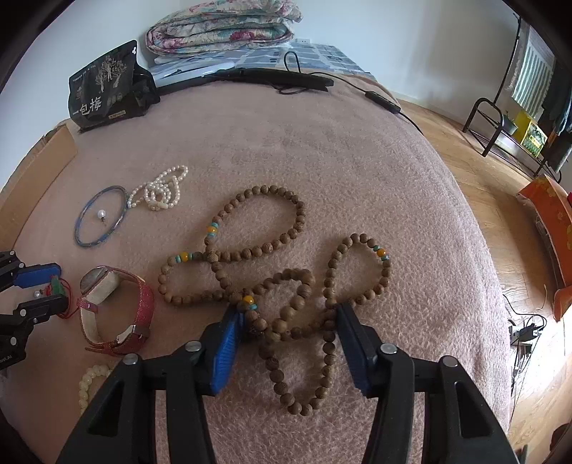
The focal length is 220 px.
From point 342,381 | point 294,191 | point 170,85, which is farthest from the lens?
point 170,85

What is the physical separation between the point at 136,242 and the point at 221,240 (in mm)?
70

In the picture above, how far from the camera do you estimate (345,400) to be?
94mm

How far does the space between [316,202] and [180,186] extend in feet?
0.372

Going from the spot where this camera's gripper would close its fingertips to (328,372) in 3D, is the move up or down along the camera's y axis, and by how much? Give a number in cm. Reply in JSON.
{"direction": "down", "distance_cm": 2.9}

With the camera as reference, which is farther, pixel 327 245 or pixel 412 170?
pixel 412 170

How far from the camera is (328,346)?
0.108 m

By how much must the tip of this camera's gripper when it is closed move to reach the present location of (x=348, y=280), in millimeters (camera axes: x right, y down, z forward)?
(36, -17, 2)

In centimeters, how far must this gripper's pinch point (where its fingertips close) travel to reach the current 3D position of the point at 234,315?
3.8

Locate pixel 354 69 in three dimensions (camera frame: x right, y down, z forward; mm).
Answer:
(215, -572, 505)

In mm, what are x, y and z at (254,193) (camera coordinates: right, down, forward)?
(-25, -41, 162)

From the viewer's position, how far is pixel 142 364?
6.2 cm

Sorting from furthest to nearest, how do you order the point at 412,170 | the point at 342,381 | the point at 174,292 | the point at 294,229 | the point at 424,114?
the point at 424,114, the point at 412,170, the point at 294,229, the point at 174,292, the point at 342,381

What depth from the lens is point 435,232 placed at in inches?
6.06

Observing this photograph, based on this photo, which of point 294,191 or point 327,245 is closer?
point 327,245

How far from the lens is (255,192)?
0.527 ft

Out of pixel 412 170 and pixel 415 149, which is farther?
pixel 415 149

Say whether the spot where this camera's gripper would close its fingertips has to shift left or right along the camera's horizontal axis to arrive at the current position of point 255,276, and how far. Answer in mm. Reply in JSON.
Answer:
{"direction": "left", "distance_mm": 20}

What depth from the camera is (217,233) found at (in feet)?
0.472

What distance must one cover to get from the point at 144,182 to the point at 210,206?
0.274 ft

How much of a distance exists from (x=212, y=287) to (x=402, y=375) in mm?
109

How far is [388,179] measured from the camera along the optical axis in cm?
18.2

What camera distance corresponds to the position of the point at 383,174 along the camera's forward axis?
0.185m

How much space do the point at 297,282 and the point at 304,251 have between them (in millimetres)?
22

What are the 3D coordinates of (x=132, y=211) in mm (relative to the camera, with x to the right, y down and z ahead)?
(-131, -31, 152)

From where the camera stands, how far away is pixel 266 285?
0.411 ft

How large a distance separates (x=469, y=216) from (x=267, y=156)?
223mm
